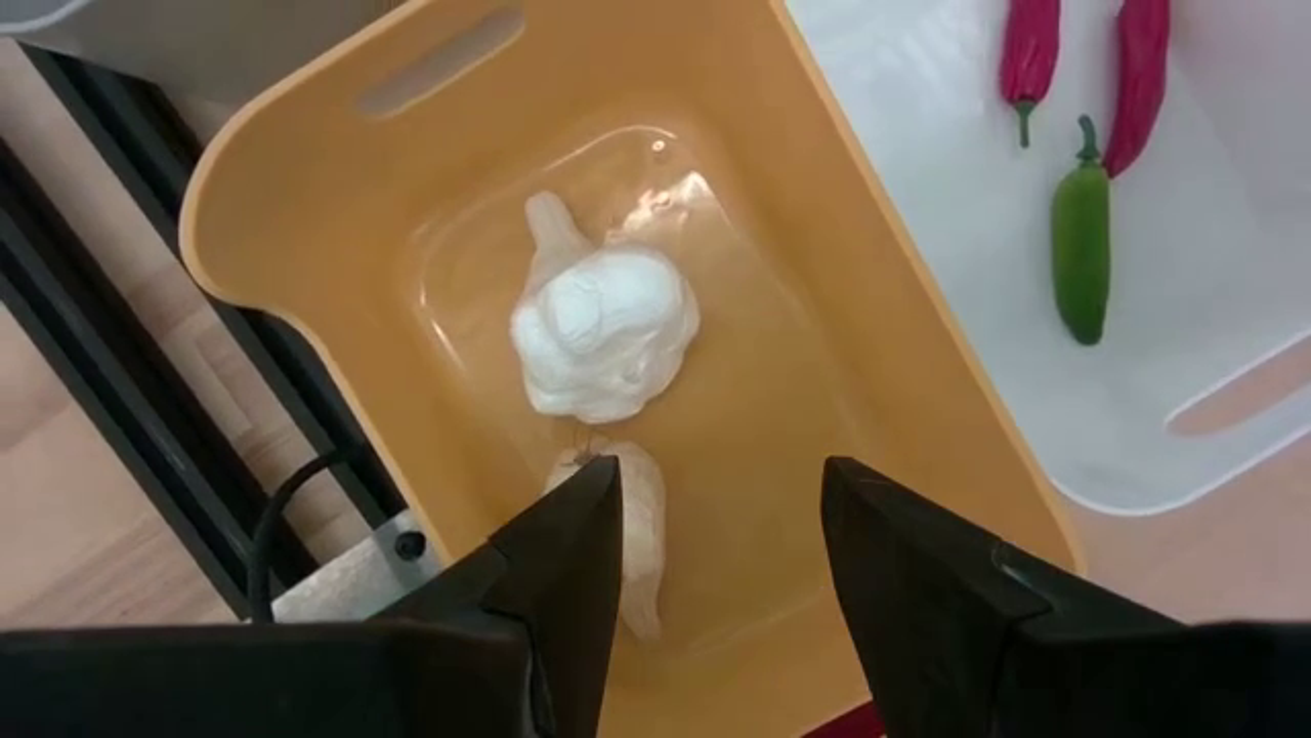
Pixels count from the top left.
[request] Please tell me how long the green chili at column 1080, row 238 is.
A: 7.3 cm
B: 5.2 cm
[reply] A
